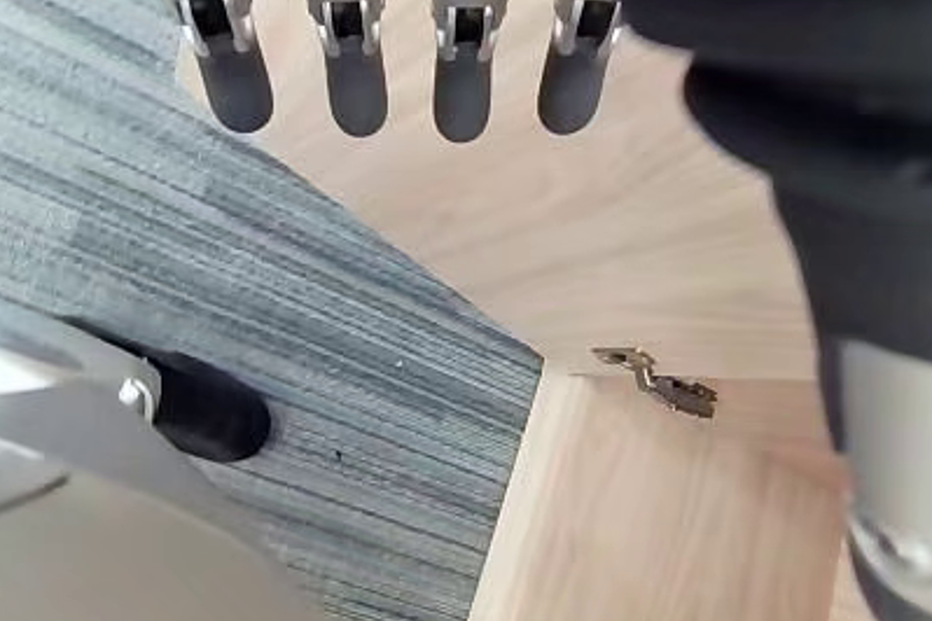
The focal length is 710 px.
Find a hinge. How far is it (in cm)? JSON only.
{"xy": [657, 384], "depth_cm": 54.8}
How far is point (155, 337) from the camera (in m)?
0.569
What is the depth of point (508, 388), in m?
0.689
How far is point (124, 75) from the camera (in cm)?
58.8
